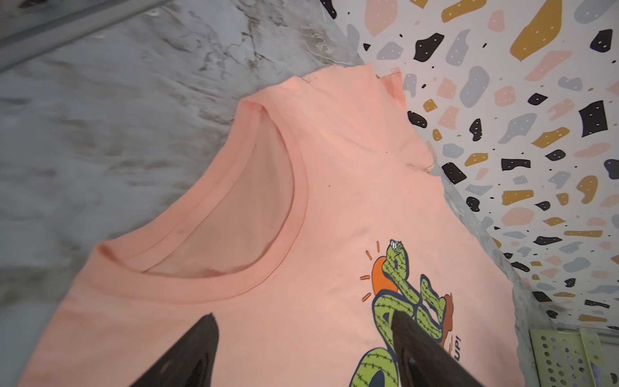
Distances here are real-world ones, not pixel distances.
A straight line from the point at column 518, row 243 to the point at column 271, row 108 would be 65.7 centimetres long.
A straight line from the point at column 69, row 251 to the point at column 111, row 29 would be 16.2 centimetres long.
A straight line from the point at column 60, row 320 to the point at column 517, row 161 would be 62.0 centimetres long.
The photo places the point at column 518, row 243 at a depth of 53.0 centimetres.
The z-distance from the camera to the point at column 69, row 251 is 13.2 centimetres.
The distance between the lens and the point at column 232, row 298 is 17.5 centimetres.
